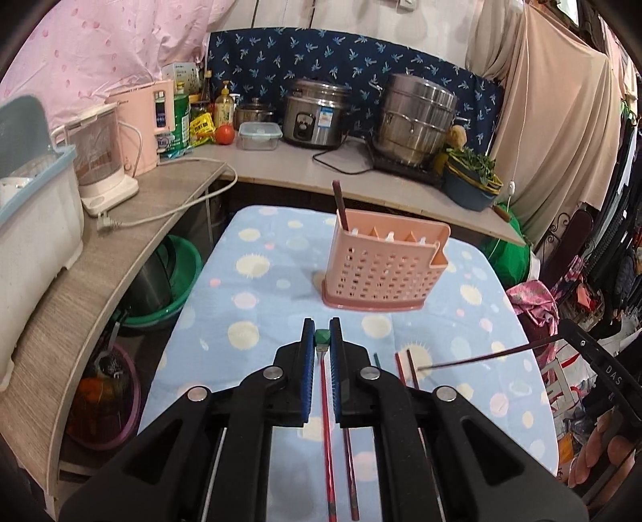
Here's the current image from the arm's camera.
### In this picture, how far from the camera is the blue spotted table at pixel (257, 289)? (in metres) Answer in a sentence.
The blue spotted table at pixel (257, 289) has a depth from the camera of 0.398 metres.

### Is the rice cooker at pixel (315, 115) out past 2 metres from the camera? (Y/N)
N

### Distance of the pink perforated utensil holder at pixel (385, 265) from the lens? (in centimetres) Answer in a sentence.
Measured from the camera, the pink perforated utensil holder at pixel (385, 265) is 33.8 centimetres away.

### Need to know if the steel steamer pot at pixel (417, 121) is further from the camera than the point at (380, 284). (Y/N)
Y

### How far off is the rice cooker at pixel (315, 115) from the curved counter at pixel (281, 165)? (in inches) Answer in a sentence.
The distance from the curved counter at pixel (281, 165) to the rice cooker at pixel (315, 115) is 9.8 inches.

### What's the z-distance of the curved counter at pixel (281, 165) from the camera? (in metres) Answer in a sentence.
The estimated depth of the curved counter at pixel (281, 165) from the camera is 0.709 metres.

